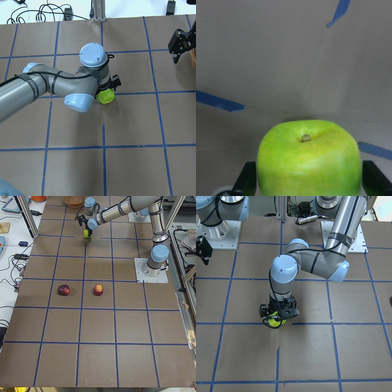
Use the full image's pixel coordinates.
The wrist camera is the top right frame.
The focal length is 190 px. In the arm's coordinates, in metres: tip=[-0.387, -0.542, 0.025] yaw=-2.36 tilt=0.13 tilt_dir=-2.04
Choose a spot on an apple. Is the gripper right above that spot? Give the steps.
Apple: at (309, 159)
Spot straight below the gripper: (308, 166)
Error right in the picture ≈ -0.006 m
Error up in the picture ≈ 0.020 m
Picture right, in the arm's axes = (cos(yaw), sin(yaw)) = (cos(-2.36), sin(-2.36)) = (-0.710, -0.704)
Picture up, in the arm's axes = (-sin(yaw), cos(yaw)) = (0.704, -0.710)
Move = error right × picture right + error up × picture up = -0.006 × (-0.710, -0.704) + 0.020 × (0.704, -0.710) = (0.018, -0.010) m
New position = tip + move = (-0.387, -0.542) + (0.018, -0.010) = (-0.369, -0.552) m
Distance to move = √(0.018² + (-0.010)²) = 0.021 m
Lined up (within 0.02 m)? 0.021 ≥ 0.02, so no
